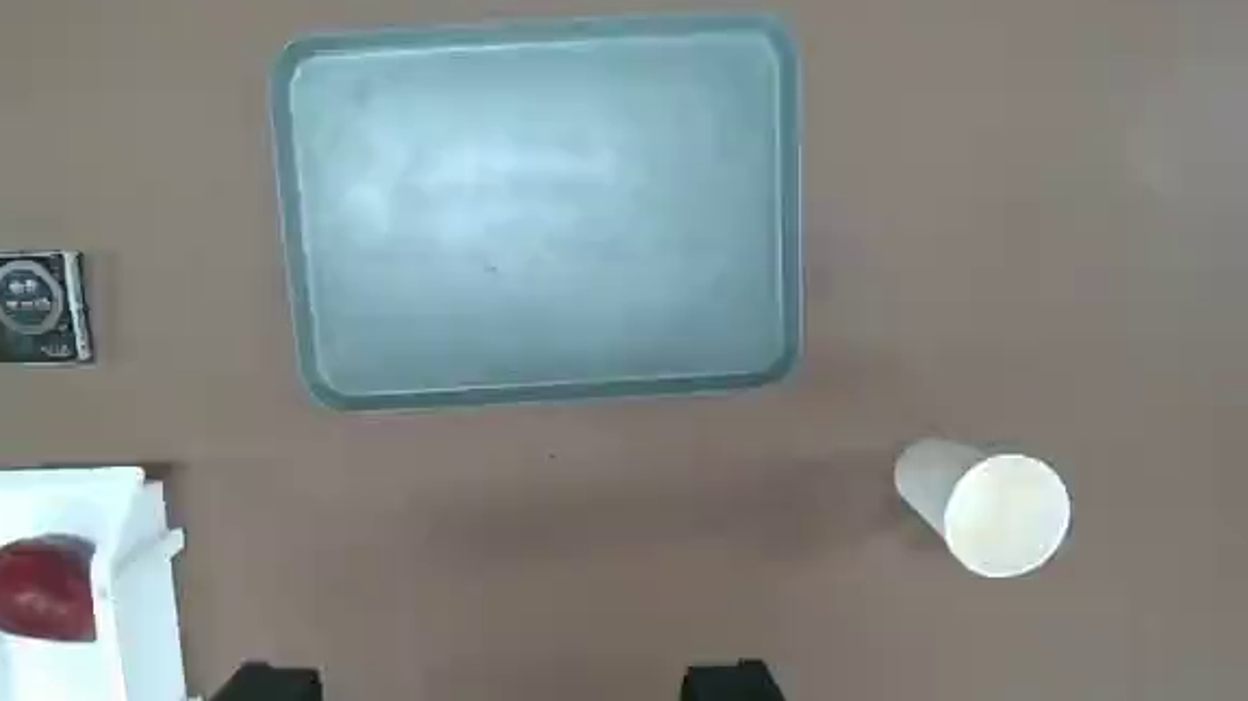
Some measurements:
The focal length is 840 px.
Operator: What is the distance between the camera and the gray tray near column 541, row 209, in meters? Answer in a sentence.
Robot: In this image, the depth of the gray tray near column 541, row 209 is roughly 0.572 m.
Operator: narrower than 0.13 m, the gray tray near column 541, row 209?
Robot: no
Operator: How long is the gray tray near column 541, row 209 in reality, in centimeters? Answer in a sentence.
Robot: Measured end to end, the gray tray near column 541, row 209 is approximately 35.1 cm.
